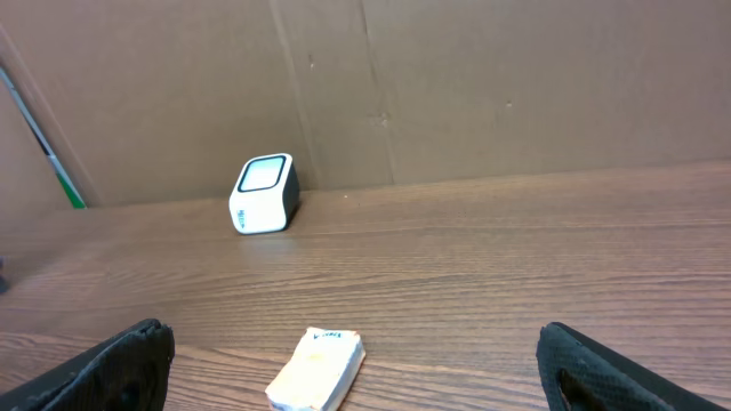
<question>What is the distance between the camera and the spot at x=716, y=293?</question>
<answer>309 mm</answer>
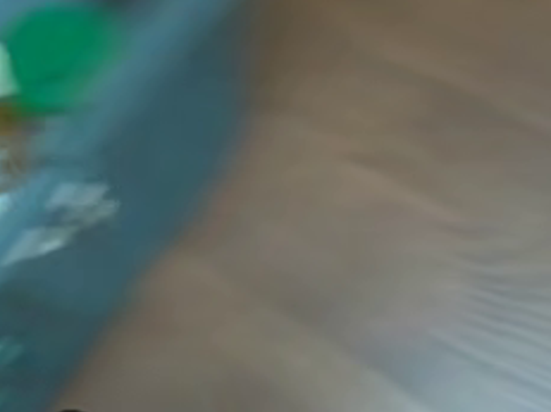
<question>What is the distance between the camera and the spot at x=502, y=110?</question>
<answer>543 mm</answer>
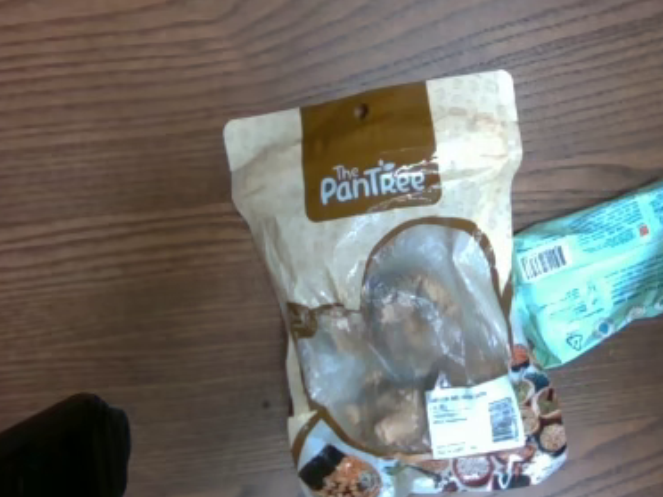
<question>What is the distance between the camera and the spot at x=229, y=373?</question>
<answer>336 mm</answer>
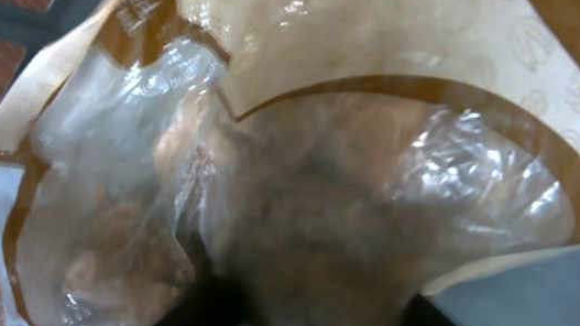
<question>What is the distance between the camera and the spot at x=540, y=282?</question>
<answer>91 mm</answer>
